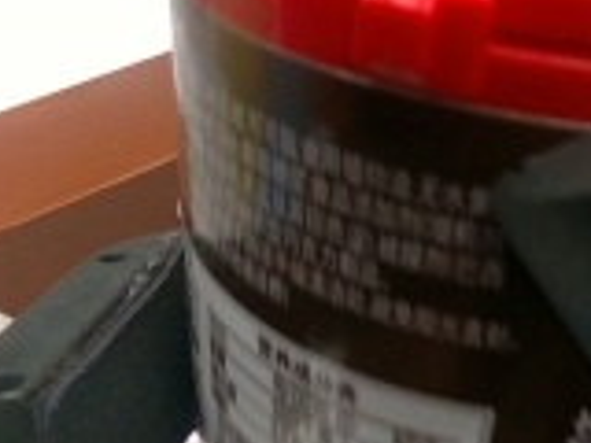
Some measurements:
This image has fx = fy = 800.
Give the depth of the spot at pixel (341, 12) relative to the camera.
(A) 4.2 centimetres (B) 6.8 centimetres
(A)
From the camera's point of view, is the can located at (385, 348) more than 11 centimetres away?
(A) Yes (B) No
(B)
From where this photo was taken, how far away is the spot at pixel (286, 149)?
(A) 2.7 centimetres (B) 1.5 centimetres (C) 0.9 centimetres (D) 4.8 centimetres
(D)
Judging by depth only, is the spot at pixel (24, 415) nearer to the viewer than the spot at pixel (68, 238)?
(A) No (B) Yes
(B)
Which object, the spot at pixel (127, 105) or the spot at pixel (97, 289), has more distance to the camera?
(A) the spot at pixel (97, 289) (B) the spot at pixel (127, 105)
(B)
How distant is the can located at (385, 348) from the spot at pixel (24, 415)?
(A) 10.8 centimetres (B) 6.5 centimetres (C) 17.9 centimetres (D) 3.9 centimetres
(D)
